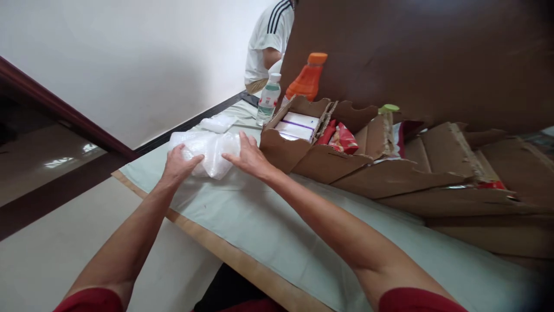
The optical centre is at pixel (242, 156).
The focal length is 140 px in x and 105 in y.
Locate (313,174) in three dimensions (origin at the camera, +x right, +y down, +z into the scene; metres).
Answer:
(0.196, 0.066, 0.378)

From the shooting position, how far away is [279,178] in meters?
0.239

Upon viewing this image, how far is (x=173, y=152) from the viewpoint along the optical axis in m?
0.336

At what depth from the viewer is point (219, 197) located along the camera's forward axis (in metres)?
0.357

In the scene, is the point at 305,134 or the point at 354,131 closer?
the point at 305,134

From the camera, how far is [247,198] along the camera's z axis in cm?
35.3

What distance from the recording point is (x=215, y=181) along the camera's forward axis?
1.256 ft

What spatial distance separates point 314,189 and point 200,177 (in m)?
0.318

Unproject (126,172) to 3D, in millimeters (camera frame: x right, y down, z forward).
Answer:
(-357, 62, 419)

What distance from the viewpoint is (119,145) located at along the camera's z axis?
3.008 feet

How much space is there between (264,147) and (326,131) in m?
0.186

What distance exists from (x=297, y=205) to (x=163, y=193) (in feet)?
0.820

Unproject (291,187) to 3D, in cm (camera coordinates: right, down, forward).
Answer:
(8.2, 6.6, 22.7)

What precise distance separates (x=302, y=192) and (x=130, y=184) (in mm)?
450

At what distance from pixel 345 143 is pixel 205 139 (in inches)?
15.22

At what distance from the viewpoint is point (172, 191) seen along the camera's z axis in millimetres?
285

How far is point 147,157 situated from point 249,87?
1040mm

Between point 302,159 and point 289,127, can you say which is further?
point 289,127

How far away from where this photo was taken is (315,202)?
0.213m

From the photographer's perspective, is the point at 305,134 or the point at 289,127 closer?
the point at 305,134

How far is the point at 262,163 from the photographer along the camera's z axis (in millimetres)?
263
